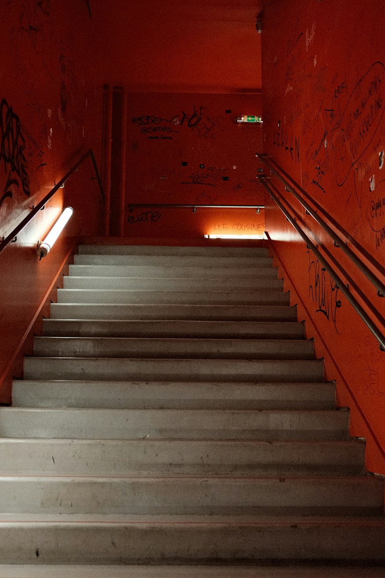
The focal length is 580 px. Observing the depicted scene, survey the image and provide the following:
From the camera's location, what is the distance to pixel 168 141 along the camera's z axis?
8084 millimetres

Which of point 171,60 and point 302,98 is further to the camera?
point 171,60

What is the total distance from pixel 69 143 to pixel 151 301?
1.58m

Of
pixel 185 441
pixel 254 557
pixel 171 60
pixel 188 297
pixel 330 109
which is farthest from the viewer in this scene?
pixel 171 60

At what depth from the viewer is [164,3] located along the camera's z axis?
543 cm

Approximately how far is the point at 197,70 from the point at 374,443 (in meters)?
5.70

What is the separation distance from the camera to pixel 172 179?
8086 mm

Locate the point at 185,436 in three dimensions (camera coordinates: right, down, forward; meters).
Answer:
(-0.04, 0.82, 3.19)

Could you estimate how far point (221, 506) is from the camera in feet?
9.11

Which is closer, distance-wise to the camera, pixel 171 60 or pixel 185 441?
pixel 185 441

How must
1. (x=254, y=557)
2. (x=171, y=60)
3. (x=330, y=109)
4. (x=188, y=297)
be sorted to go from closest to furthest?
(x=254, y=557) → (x=330, y=109) → (x=188, y=297) → (x=171, y=60)

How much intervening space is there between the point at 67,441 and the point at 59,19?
335cm

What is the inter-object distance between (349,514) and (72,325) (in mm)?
2222

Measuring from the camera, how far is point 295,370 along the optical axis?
3.66m

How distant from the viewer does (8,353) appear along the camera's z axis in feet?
11.2

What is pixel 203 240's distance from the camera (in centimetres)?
542

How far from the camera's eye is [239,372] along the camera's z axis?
3624mm

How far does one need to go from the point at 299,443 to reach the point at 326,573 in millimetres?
717

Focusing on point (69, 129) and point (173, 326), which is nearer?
point (173, 326)

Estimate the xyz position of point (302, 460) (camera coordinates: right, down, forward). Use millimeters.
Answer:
(576, 898, 3014)

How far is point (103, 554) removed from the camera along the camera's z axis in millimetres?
2521

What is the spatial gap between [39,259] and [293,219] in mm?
1791

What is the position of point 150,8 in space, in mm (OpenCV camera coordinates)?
(-408, -2700, 5571)
